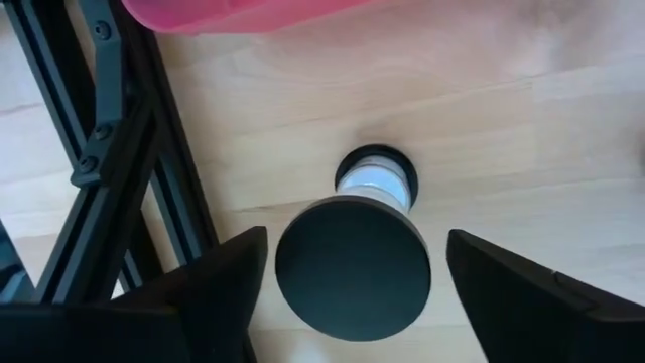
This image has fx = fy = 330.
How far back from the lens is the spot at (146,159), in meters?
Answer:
approx. 0.18 meters
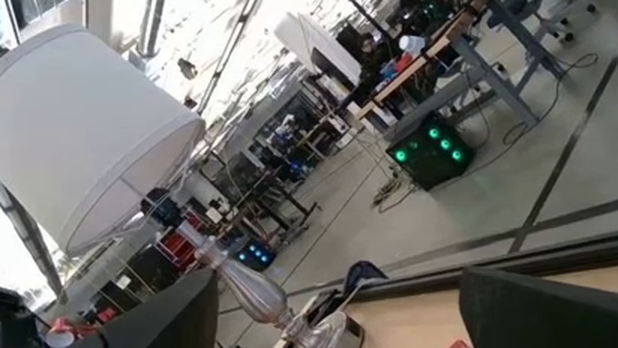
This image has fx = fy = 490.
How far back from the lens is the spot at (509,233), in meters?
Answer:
approx. 2.37 meters
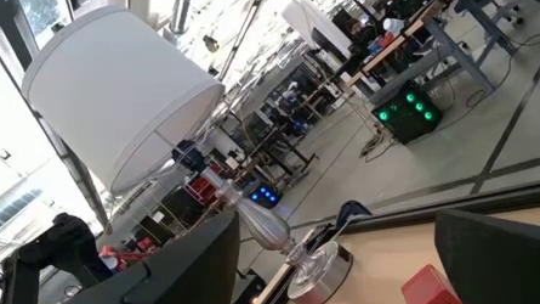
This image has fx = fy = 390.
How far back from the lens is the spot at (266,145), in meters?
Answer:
approx. 5.12 meters
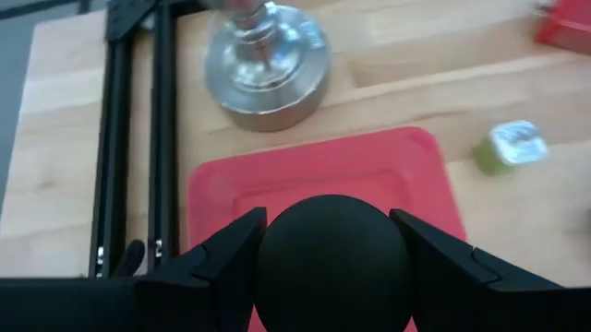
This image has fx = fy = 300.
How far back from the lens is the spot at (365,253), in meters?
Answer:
approx. 0.08 meters
